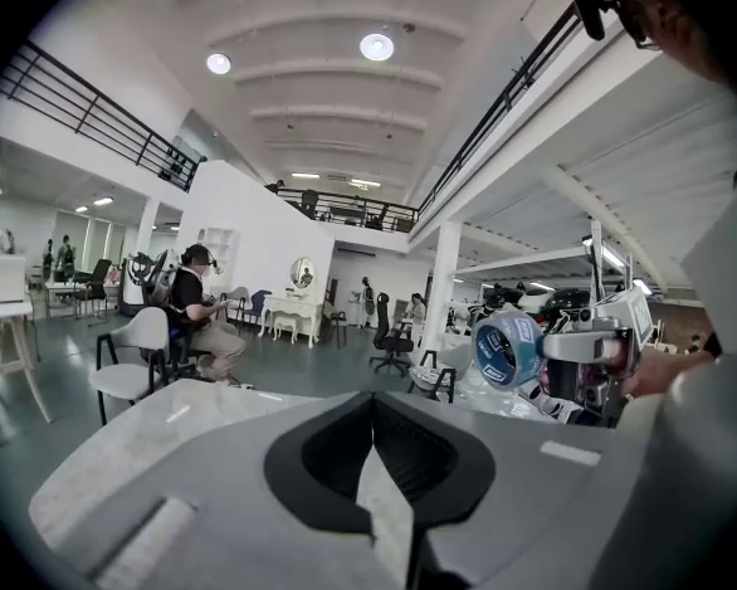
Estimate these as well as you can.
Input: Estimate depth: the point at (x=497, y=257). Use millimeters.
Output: 4321 millimeters
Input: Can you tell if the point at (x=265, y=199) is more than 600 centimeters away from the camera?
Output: nope
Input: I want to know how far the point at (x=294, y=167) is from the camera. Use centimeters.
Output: 775.6 centimeters
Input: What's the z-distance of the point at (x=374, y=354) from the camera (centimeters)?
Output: 363.4 centimeters
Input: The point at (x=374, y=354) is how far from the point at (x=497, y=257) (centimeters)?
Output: 394.6 centimeters
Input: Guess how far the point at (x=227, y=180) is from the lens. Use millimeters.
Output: 3561 millimeters
